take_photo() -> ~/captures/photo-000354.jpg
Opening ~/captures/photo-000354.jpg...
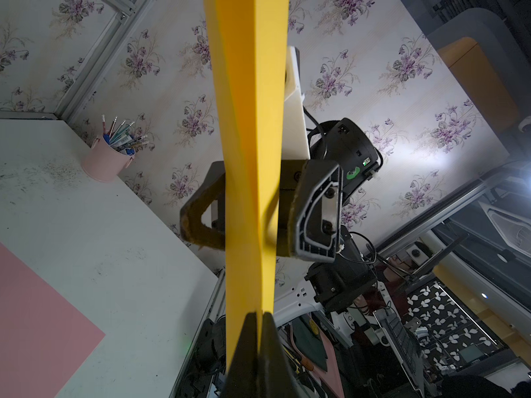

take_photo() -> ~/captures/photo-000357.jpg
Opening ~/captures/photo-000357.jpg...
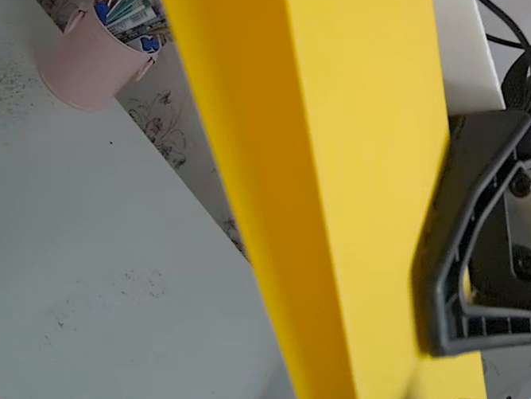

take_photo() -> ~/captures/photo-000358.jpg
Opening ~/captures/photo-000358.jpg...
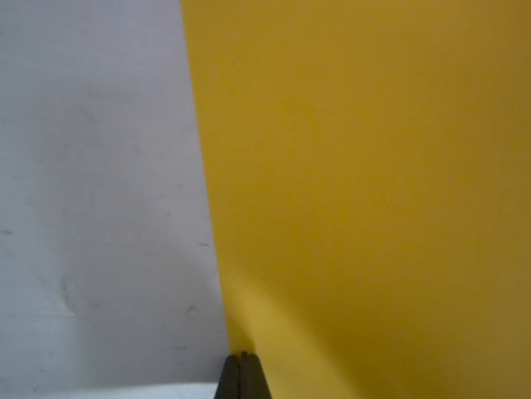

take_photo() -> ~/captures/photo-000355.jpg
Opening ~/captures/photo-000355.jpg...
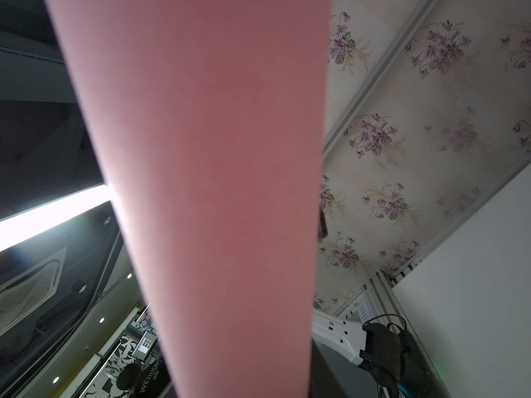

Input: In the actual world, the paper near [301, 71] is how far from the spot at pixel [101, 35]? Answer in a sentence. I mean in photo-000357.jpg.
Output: It's about 699 mm.
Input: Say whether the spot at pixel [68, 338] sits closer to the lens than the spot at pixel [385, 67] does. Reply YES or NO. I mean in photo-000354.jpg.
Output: YES.
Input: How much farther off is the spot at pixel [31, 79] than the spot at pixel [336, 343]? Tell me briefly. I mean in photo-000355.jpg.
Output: By about 1126 mm.
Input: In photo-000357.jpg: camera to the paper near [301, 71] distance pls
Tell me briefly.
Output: 63 mm, roughly.
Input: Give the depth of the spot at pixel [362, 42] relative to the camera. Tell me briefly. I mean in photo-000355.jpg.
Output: Approximately 588 mm.
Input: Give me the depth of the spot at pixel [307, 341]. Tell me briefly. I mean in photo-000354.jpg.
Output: Estimated at 999 mm.
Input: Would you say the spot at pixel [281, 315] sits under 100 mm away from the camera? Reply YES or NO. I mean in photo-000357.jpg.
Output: YES.
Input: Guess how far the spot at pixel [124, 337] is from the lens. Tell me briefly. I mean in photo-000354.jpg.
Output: 458 mm from the camera.
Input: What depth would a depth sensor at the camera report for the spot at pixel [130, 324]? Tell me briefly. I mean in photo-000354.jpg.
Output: 483 mm, roughly.
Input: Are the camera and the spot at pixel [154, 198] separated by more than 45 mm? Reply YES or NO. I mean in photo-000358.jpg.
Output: YES.
